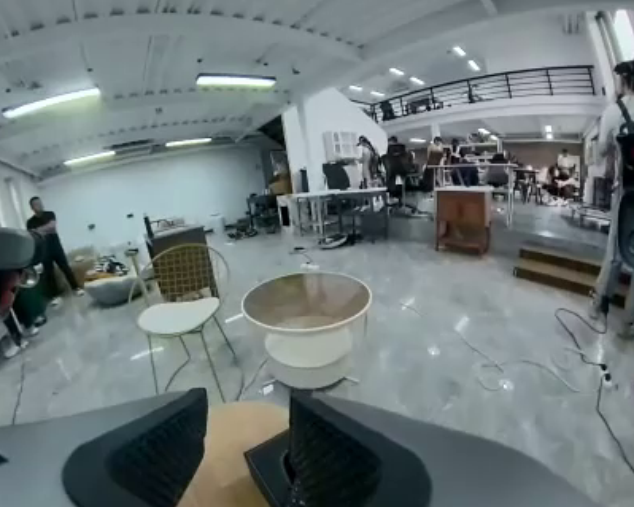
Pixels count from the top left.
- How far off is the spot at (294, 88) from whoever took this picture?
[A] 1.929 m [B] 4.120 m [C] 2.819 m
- [B]
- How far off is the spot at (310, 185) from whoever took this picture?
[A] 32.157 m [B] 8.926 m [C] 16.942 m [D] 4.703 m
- [D]
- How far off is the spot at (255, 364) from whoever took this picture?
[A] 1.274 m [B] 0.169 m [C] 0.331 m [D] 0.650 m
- [A]
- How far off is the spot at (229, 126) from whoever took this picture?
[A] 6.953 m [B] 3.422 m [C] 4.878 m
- [C]
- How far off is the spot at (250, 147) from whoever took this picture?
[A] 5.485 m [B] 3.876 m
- [A]
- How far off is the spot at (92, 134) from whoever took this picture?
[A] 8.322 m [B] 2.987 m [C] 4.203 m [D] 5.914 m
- [B]
